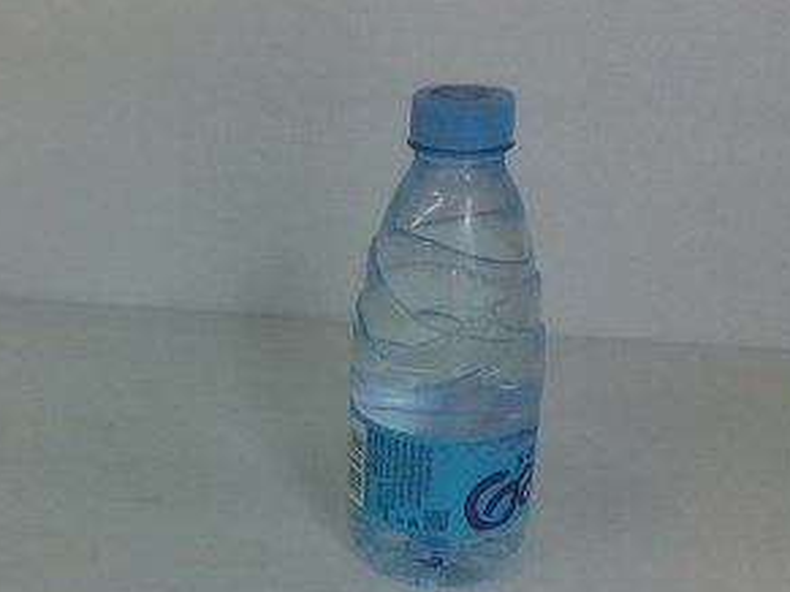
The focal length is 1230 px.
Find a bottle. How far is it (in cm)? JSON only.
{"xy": [443, 332], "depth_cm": 38.2}
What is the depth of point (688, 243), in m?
0.60
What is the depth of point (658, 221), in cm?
59.3
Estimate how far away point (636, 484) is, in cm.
49.7
